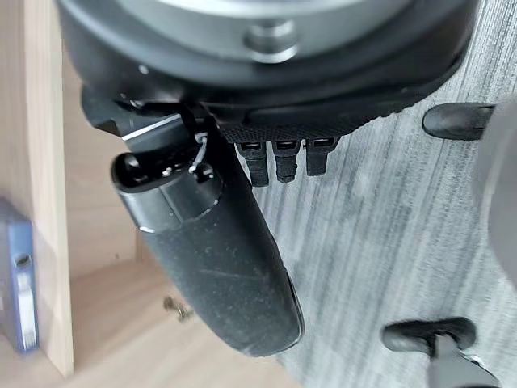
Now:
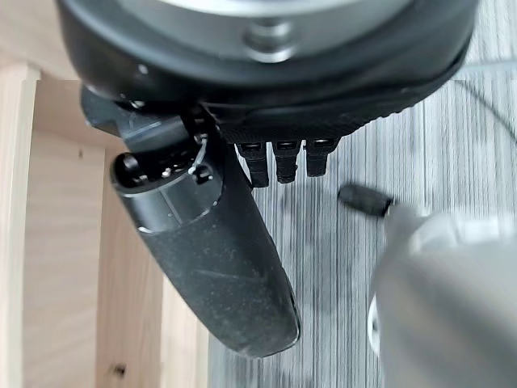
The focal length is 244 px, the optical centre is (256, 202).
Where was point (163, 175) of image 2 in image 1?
on the gripper
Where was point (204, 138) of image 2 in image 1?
on the gripper
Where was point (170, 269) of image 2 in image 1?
on the gripper
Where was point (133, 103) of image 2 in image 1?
on the gripper
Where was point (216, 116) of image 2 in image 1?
on the gripper
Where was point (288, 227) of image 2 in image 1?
hidden
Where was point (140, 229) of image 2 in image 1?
on the gripper
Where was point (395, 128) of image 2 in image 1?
hidden
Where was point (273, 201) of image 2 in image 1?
hidden
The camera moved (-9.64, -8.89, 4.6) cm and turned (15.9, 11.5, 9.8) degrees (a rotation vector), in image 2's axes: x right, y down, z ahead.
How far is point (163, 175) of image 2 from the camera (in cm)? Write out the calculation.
In image 1: it moves with the camera, so can't triangulate
Depth by eye: about 6.6 cm
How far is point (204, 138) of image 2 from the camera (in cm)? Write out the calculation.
In image 1: it moves with the camera, so can't triangulate
Depth by eye: about 6.6 cm
